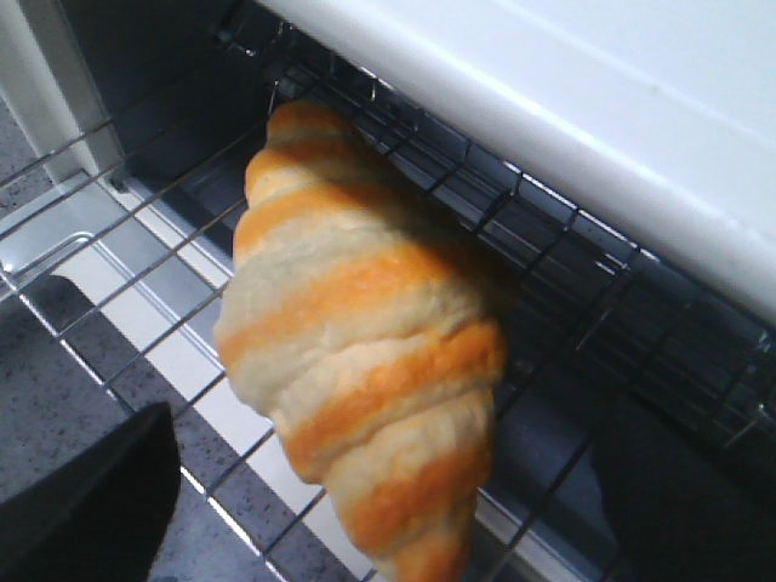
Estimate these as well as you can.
[INFO] the rack @ [610, 321] left/right from fingers: right 92 millimetres
[INFO] remaining stroke from the fingertips to the rack @ [610, 321]: 127 millimetres
